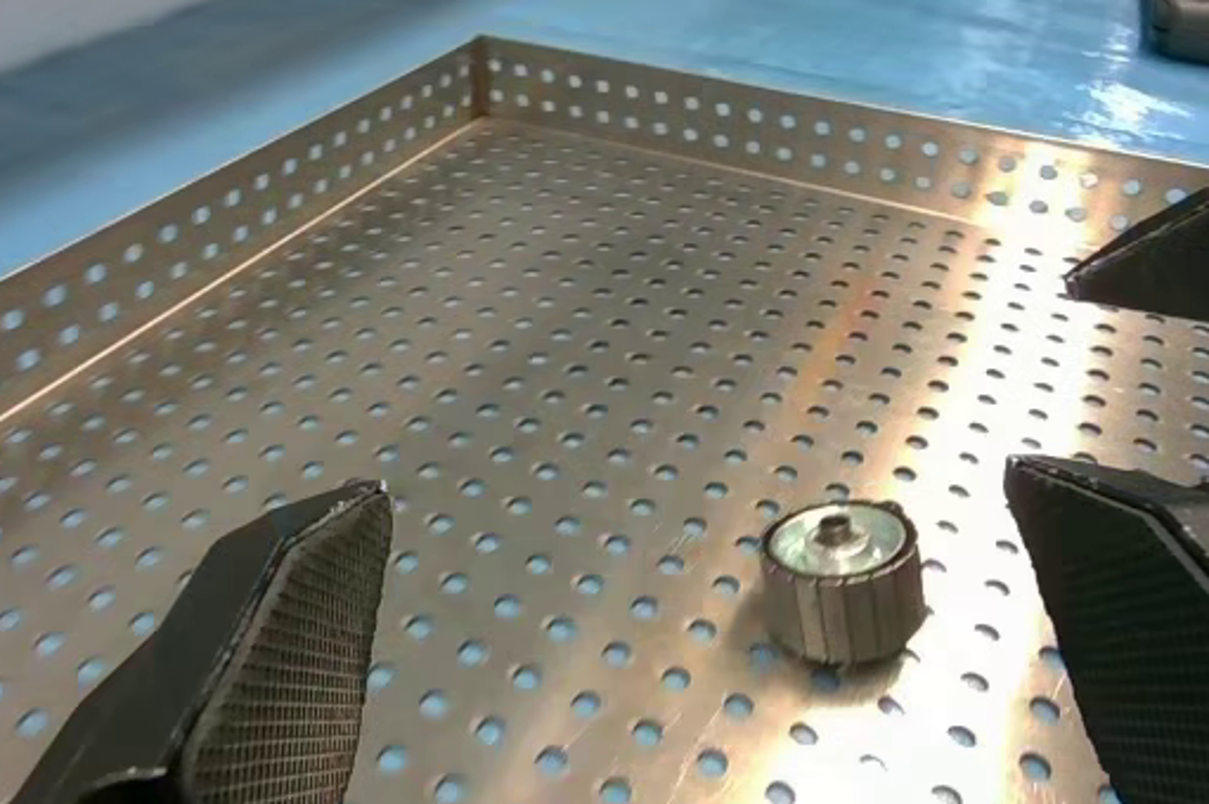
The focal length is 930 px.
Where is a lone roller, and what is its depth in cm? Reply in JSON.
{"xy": [843, 580], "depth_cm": 19.9}
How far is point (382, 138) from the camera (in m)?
0.430
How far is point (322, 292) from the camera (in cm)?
35.7
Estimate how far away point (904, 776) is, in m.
0.192
